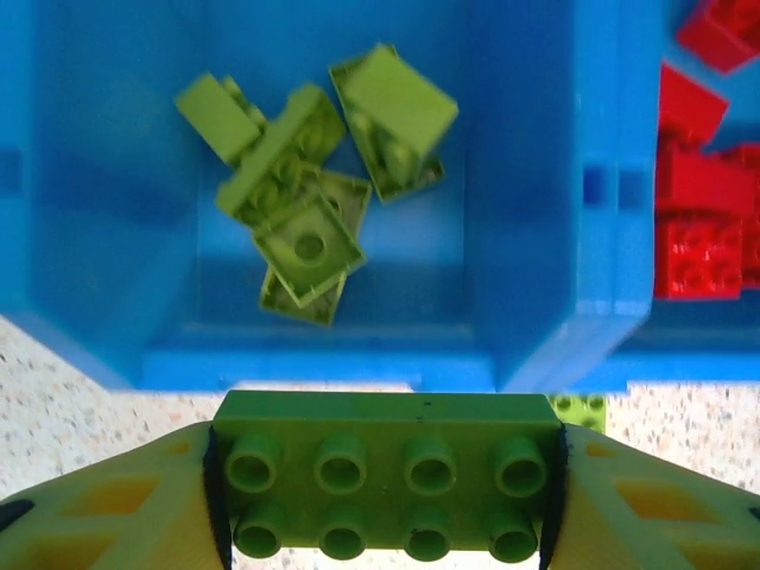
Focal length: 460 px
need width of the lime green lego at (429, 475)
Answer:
3 centimetres
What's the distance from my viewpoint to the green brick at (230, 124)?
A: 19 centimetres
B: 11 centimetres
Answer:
A
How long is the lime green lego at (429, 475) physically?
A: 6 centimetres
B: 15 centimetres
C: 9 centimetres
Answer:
A
